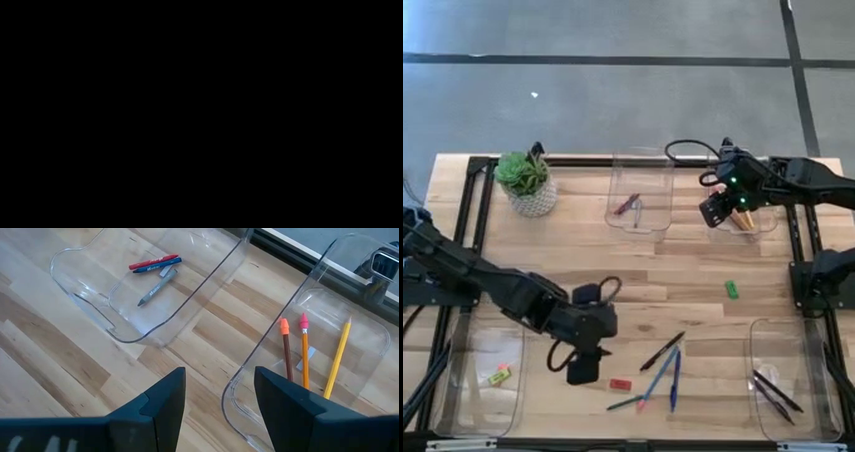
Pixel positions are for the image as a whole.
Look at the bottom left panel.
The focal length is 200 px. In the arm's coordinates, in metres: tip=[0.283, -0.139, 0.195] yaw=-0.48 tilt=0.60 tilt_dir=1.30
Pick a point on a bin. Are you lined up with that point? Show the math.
Bin: at (368, 336)
Where the gripper would land if lowered straight down: (229, 383)
Offset right in the image ≈ 0.210 m
Offset up in the image ≈ 0.070 m
Image right, in the arm's axes = (cos(yaw), sin(yaw)) = (cos(-0.48), sin(-0.48)) = (0.887, -0.462)
Image up, in the arm's axes = (-sin(yaw), cos(yaw)) = (0.462, 0.887)
Move = offset right · image right + offset up · image up = 0.210 · (0.887, -0.462) + 0.070 · (0.462, 0.887) = (0.219, -0.035) m
Goal = tip + move = (0.283, -0.139) + (0.219, -0.035) = (0.502, -0.174) m
Length of the move = √(0.219² + (-0.035)²) = 0.222 m
Lined up (within 0.02 m)? 0.222 ≥ 0.02, so no
